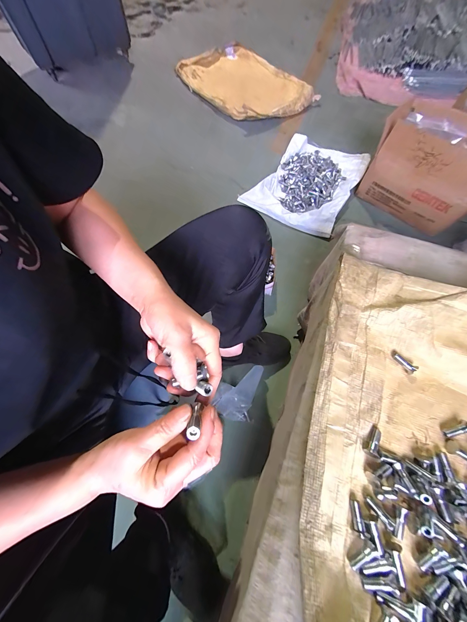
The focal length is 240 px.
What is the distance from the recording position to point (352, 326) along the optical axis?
15.70 inches

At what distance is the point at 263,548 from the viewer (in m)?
0.312

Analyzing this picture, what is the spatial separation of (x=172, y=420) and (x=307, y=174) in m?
1.107

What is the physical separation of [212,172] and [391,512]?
1.281 metres

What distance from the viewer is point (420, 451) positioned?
1.120ft

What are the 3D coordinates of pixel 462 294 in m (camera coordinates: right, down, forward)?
(0.376, -0.027, 0.397)

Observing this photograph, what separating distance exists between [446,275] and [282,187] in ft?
2.452

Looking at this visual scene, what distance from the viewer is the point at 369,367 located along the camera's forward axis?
1.215ft

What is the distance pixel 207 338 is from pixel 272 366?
481 mm

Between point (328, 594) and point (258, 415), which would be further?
point (258, 415)

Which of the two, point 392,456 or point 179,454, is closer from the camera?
point 179,454

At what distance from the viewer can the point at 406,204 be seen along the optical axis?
902mm

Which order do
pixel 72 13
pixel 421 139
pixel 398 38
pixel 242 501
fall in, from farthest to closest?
pixel 398 38 → pixel 72 13 → pixel 421 139 → pixel 242 501

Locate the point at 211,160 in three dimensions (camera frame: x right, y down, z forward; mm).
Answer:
(-103, -702, 1128)

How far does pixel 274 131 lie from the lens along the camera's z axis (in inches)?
47.30

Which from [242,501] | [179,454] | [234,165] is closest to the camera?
[179,454]

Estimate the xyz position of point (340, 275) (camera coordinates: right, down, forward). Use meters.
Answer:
(0.195, -0.065, 0.441)

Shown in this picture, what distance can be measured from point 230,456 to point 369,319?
0.471m

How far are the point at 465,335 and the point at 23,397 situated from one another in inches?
22.62

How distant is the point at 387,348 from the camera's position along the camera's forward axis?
40.1cm

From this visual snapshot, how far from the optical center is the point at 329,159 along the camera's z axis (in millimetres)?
1128

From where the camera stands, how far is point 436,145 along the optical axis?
2.515 feet

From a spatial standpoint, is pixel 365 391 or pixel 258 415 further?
pixel 258 415
